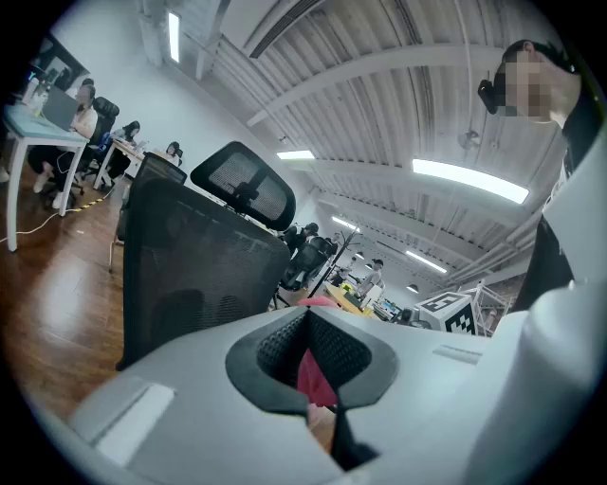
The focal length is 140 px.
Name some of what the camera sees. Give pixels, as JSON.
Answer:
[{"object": "cloth", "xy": [312, 374]}]

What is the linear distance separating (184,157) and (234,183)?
3.54 m

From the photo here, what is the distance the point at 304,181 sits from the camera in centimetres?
463.3

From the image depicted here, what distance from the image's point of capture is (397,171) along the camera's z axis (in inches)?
80.05

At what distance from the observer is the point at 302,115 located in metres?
2.17

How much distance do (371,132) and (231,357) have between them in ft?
8.50

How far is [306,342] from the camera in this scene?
9.8cm

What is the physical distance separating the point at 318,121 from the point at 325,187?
2.41 meters

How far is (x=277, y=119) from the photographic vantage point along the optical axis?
2494 mm

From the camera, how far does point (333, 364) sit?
7.4cm

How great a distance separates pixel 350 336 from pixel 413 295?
564.9 cm

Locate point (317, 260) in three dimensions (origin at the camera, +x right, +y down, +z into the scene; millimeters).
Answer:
(160, 289, 1944)

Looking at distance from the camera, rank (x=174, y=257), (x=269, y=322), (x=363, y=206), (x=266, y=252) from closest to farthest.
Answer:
(x=269, y=322) < (x=174, y=257) < (x=266, y=252) < (x=363, y=206)

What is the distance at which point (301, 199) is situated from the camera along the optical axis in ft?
15.68

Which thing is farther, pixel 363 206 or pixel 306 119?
pixel 363 206

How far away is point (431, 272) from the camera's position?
3824 mm

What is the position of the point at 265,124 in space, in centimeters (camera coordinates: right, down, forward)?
(-100.9, -288.9, 293.4)

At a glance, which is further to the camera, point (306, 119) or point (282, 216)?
point (306, 119)
